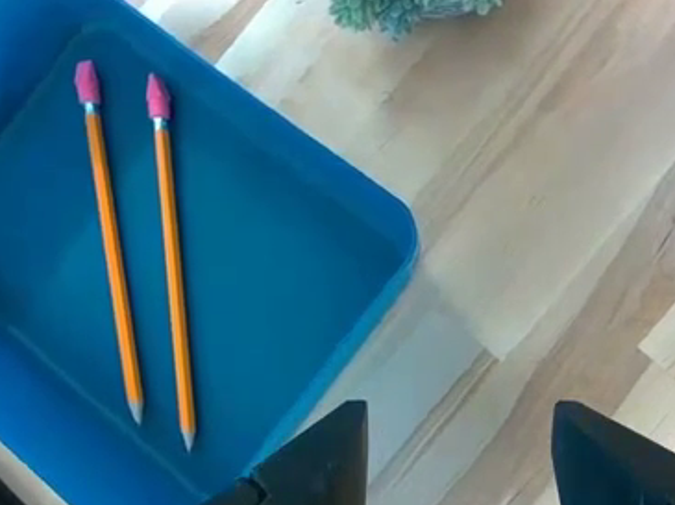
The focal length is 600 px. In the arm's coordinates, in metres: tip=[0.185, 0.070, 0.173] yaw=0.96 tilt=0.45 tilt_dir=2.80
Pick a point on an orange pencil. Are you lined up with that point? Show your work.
Orange pencil: at (85, 71)
Where the gripper would land: (488, 396)
Offset right in the picture ≈ -0.219 m
Offset up in the picture ≈ 0.178 m
Picture right, in the arm's axes = (cos(yaw), sin(yaw)) = (cos(0.96), sin(0.96)) = (0.574, 0.819)
Picture up, in the arm's axes = (-sin(yaw), cos(yaw)) = (-0.819, 0.574)
Move = offset right × picture right + offset up × picture up = -0.219 × (0.574, 0.819) + 0.178 × (-0.819, 0.574) = (-0.271, -0.077) m
Goal = tip + move = (0.185, 0.070) + (-0.271, -0.077) = (-0.086, -0.007) m
Length of the move = √((-0.271)² + (-0.077)²) = 0.282 m
Lined up (within 0.02 m)? 0.282 ≥ 0.02, so no
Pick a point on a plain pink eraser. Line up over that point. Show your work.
Plain pink eraser: at (156, 93)
Where the gripper would land: (488, 396)
Offset right in the picture ≈ -0.176 m
Offset up in the picture ≈ 0.162 m
Picture right, in the arm's axes = (cos(yaw), sin(yaw)) = (cos(0.96), sin(0.96)) = (0.574, 0.819)
Picture up, in the arm's axes = (-sin(yaw), cos(yaw)) = (-0.819, 0.574)
Move = offset right × picture right + offset up × picture up = -0.176 × (0.574, 0.819) + 0.162 × (-0.819, 0.574) = (-0.234, -0.051) m
Goal = tip + move = (0.185, 0.070) + (-0.234, -0.051) = (-0.049, 0.019) m
Length of the move = √((-0.234)² + (-0.051)²) = 0.239 m
Lined up before moving (within 0.02 m)? 0.239 ≥ 0.02, so no
